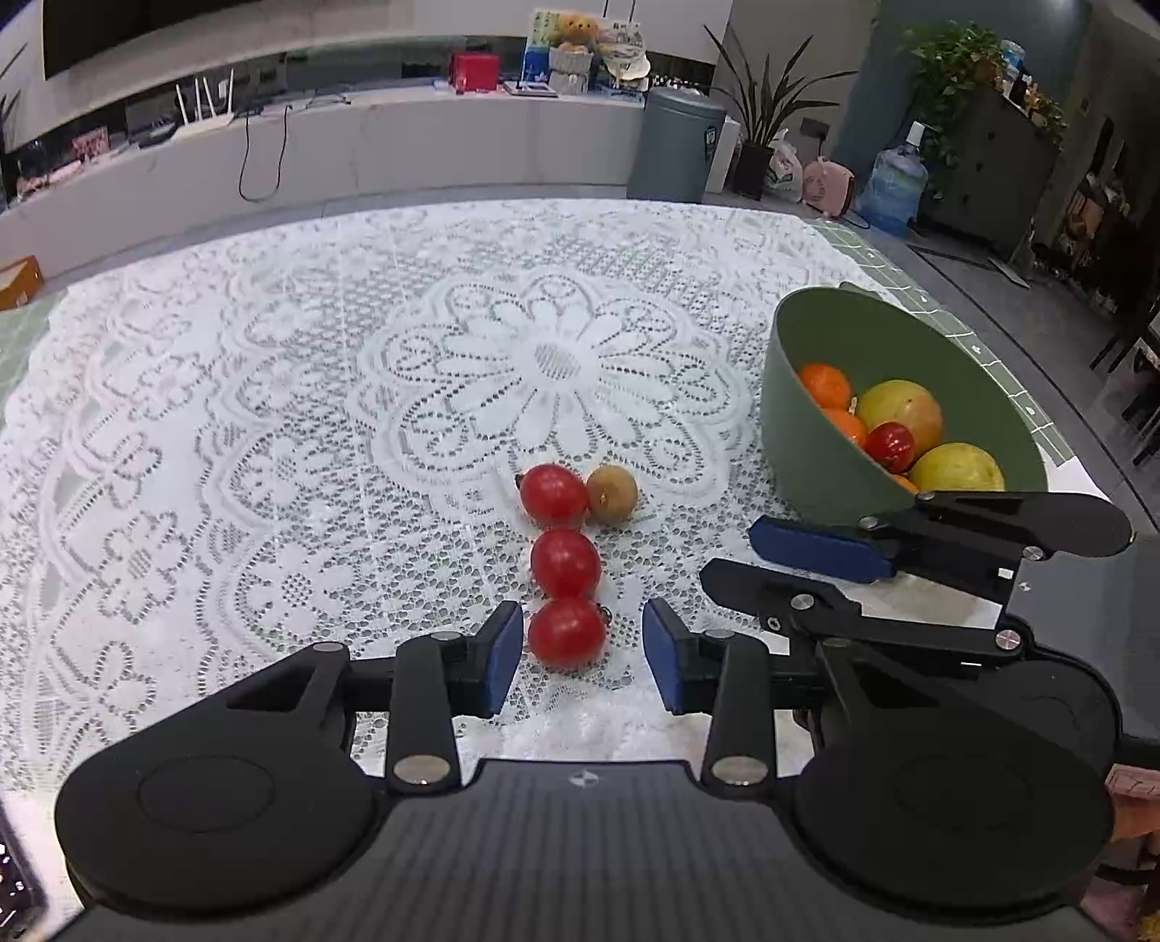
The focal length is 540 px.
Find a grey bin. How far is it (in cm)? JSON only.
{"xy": [682, 125], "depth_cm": 133.2}
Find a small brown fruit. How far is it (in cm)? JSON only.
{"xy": [614, 492], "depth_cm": 25.6}
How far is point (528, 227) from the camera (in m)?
0.470
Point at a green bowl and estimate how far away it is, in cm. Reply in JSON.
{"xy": [827, 479], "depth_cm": 23.6}
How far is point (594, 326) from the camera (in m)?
0.376
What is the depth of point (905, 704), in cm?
7.5
